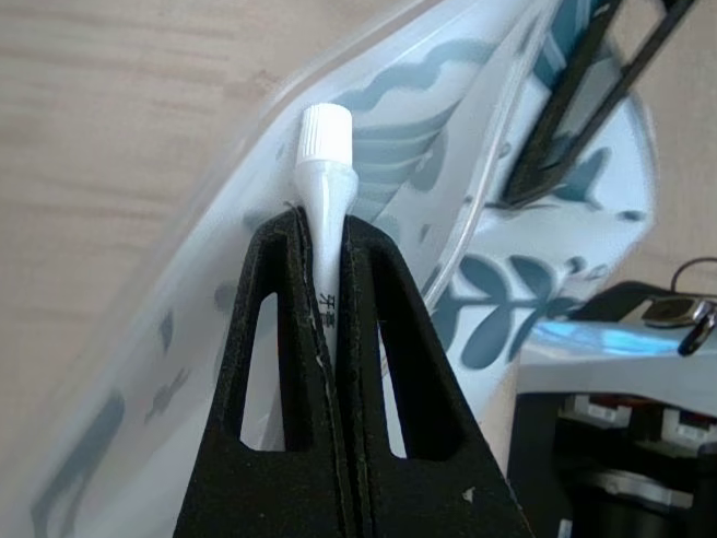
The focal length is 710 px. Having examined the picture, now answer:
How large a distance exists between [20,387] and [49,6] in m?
0.15

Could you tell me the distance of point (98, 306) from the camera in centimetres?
23.8

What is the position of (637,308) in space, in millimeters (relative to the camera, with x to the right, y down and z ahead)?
(305, 44, 840)

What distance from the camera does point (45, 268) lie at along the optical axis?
0.786 ft

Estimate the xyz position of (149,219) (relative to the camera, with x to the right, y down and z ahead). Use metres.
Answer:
(-0.076, -0.018, 0.250)

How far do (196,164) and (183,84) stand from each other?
0.03 meters

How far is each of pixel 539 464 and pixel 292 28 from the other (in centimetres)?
59.8

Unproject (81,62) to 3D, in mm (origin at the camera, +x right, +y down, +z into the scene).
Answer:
(-109, -81, 265)

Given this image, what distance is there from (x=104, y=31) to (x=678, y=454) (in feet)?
2.61

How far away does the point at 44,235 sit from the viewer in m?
0.24

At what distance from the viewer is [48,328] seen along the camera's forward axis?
233 mm

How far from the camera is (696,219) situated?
45.29 inches

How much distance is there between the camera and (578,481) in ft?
2.63

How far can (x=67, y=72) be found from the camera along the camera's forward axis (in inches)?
10.35

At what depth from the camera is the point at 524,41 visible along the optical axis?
0.16 m

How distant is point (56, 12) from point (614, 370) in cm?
68.2

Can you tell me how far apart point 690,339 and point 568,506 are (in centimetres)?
26.3

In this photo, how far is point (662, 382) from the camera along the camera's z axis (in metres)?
0.79
